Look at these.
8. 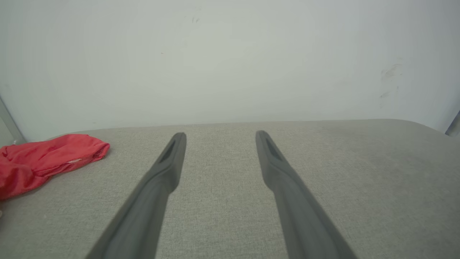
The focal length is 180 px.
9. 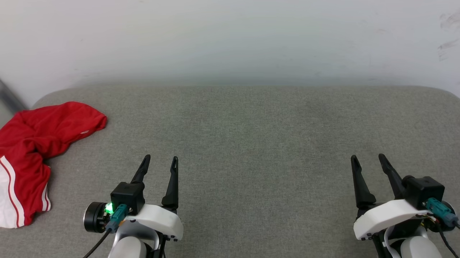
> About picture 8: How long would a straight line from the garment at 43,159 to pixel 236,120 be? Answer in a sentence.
The distance of the garment at 43,159 from pixel 236,120 is about 51.3cm.
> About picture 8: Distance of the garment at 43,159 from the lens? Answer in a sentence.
The garment at 43,159 sits 27.8cm from the camera.
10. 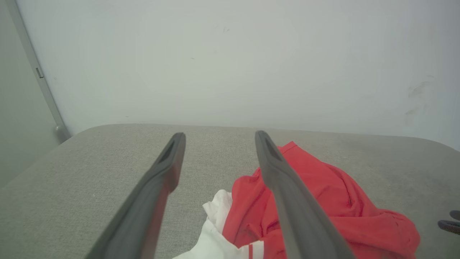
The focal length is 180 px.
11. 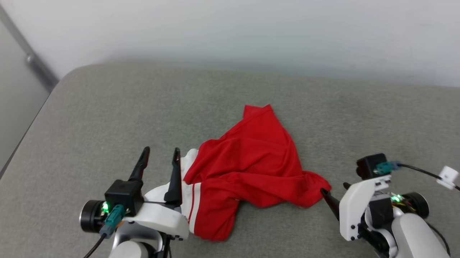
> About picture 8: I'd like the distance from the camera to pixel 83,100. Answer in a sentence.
Seen from the camera, pixel 83,100 lies at a depth of 56.6cm.
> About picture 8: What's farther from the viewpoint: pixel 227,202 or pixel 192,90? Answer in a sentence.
Between pixel 227,202 and pixel 192,90, the object deeper in the scene is pixel 192,90.
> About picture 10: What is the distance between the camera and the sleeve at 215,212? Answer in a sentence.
In camera coordinates, the sleeve at 215,212 has a depth of 23.1cm.
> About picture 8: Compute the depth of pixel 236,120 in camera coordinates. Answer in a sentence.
Pixel 236,120 sits 65.8cm from the camera.
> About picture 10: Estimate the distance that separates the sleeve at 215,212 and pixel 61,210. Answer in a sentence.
The segment joining the sleeve at 215,212 and pixel 61,210 has a length of 23.2cm.
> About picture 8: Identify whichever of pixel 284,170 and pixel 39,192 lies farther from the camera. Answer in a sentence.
Ranking pixel 284,170 and pixel 39,192 by depth, the farther comes out as pixel 39,192.
